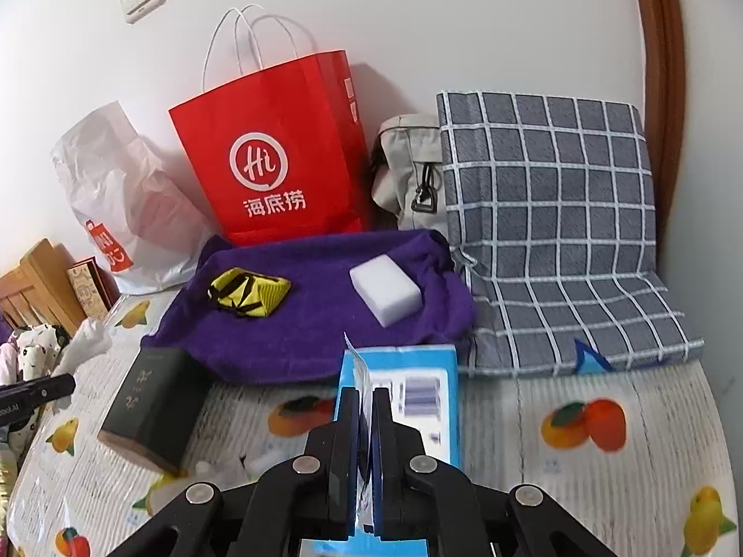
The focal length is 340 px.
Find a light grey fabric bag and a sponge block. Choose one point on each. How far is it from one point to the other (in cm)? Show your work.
Light grey fabric bag: pixel (407, 160), depth ≈ 39.4 cm
Sponge block: pixel (386, 290), depth ≈ 35.3 cm
Offset in the image plane ≈ 16.9 cm
Depth offset = 39.4 - 35.3 = 4.1 cm
Distance = sqrt(offset in the image plane^2 + depth offset^2) = sqrt(16.9^2 + 4.1^2) = 17.4 cm
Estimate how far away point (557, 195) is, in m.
0.312
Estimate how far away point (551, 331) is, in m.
0.281
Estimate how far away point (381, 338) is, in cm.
34.8
